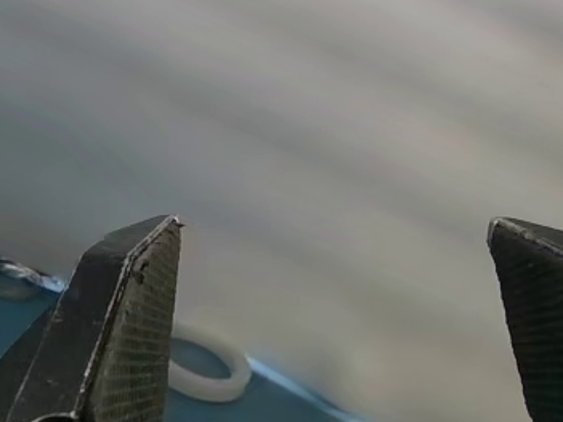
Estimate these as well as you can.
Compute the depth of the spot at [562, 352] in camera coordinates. Around 8.2 cm.
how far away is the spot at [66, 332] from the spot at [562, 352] Around 6.0 cm.
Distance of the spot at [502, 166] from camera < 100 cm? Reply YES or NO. YES.
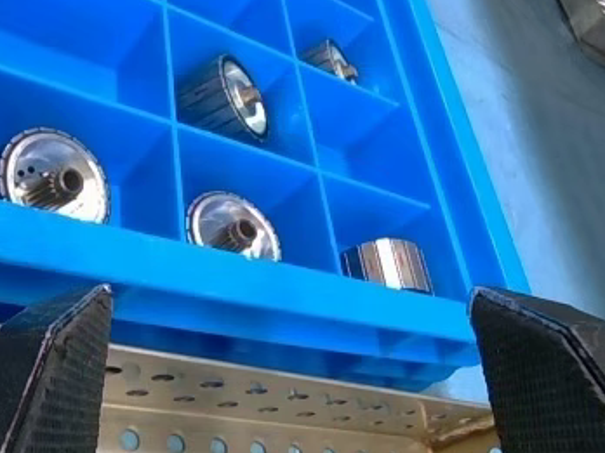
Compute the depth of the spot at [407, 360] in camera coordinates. Around 21.2 cm.
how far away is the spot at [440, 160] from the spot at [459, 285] Around 5.3 cm.
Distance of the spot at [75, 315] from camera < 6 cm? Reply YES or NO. NO.
